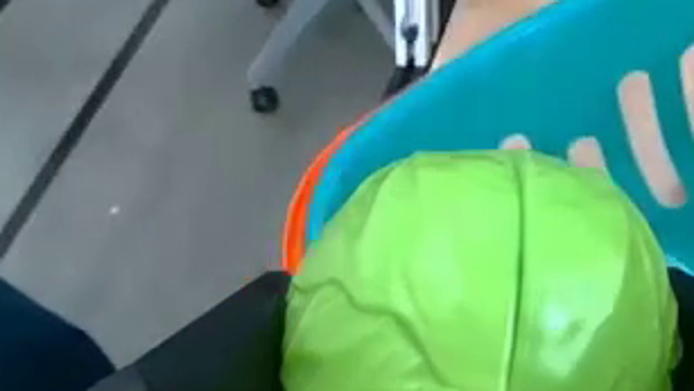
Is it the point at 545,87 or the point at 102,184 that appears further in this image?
the point at 102,184

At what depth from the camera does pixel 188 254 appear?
168.8 cm

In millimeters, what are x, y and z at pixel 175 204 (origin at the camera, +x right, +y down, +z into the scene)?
(-407, 21, 1799)

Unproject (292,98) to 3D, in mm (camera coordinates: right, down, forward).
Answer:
(-129, -240, 1821)

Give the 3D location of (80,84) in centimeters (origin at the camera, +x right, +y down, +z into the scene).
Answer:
(-80.5, -33.8, 229.1)

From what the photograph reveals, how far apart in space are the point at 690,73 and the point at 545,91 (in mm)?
61

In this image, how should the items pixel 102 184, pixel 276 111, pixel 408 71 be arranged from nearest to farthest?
pixel 408 71 < pixel 276 111 < pixel 102 184

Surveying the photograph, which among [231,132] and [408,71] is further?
[231,132]

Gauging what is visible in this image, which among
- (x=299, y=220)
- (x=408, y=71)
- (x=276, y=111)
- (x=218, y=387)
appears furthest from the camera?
(x=276, y=111)

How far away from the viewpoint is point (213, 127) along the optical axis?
6.218 ft

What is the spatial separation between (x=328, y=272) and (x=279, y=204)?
1558mm

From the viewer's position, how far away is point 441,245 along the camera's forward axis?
0.09 metres

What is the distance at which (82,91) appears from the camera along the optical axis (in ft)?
7.44

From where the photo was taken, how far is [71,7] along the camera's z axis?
259.6 cm

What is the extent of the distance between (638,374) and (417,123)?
0.18 metres

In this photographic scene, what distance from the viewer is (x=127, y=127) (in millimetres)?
2060

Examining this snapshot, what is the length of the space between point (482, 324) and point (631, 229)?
2.4cm

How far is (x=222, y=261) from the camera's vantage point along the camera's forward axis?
1.63 metres

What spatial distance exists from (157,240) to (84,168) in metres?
0.43

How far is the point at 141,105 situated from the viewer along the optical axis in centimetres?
208.7

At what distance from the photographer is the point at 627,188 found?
11.71 inches

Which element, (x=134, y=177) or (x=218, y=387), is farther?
(x=134, y=177)

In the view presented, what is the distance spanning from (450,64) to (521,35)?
0.086ft
